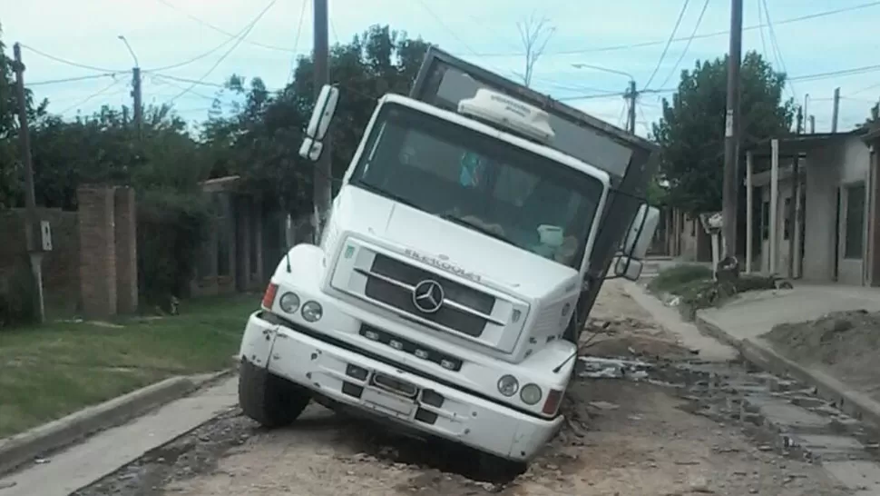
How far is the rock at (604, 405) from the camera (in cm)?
1152.3
